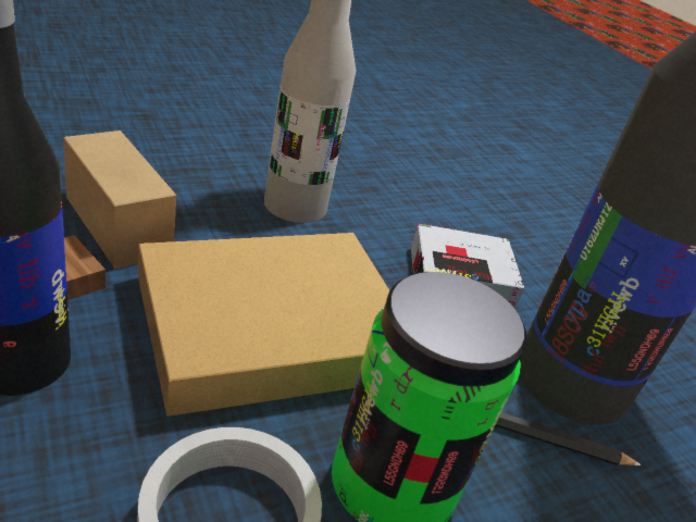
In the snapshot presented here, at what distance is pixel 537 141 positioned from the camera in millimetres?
877

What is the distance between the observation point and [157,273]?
46.5 centimetres

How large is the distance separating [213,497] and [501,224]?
42.1cm

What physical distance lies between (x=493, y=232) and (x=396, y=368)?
383 millimetres

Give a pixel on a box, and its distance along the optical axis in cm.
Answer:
(117, 195), 48.6 cm

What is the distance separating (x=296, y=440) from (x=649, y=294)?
233 millimetres

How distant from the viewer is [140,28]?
92.6 cm

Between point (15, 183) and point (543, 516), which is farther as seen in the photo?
point (543, 516)

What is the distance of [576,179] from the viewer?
0.81 meters

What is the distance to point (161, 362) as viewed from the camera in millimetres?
415

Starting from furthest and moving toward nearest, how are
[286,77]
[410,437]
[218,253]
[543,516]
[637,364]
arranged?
[286,77] → [218,253] → [637,364] → [543,516] → [410,437]

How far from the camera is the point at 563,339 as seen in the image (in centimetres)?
45.4

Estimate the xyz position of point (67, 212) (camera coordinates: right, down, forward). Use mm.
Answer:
(-231, -40, 555)

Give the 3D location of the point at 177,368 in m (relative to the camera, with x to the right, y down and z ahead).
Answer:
(-0.101, 0.064, 0.399)

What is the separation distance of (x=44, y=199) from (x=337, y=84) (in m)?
0.27

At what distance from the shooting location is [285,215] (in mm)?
608

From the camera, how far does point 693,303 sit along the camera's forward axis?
421 millimetres

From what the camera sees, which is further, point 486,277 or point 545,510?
point 486,277

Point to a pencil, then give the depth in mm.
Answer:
[563, 439], 446 mm
